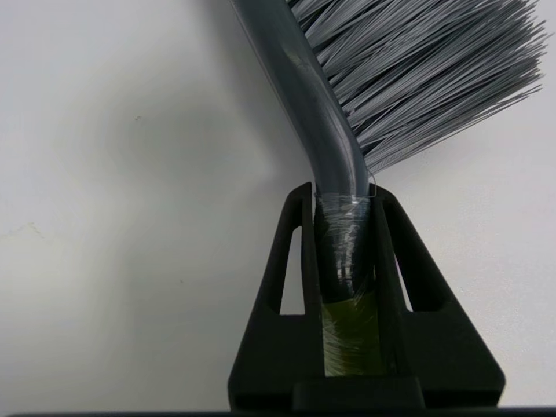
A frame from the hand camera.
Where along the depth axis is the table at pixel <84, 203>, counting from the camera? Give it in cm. Approximately 16.2 cm
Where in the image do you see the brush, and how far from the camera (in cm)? <339, 174>, 11.0 cm
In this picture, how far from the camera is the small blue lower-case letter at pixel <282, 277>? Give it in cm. No small blue lower-case letter visible
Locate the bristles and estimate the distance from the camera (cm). <420, 76>, 11.5 cm
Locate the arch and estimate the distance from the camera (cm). Arch not visible
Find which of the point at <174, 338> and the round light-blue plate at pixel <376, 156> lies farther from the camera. Can't see any round light-blue plate
